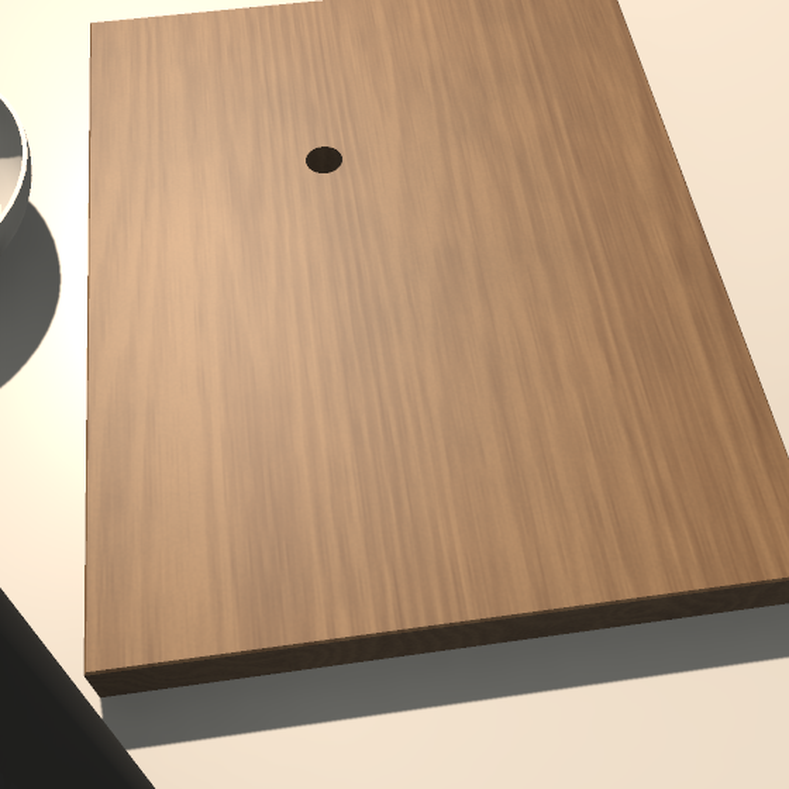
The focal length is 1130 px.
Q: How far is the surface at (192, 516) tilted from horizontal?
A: 0°
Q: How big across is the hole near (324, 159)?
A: 0.4 inches
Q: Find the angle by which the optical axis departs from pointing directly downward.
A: 32°
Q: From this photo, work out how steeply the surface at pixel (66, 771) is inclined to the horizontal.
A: 90°
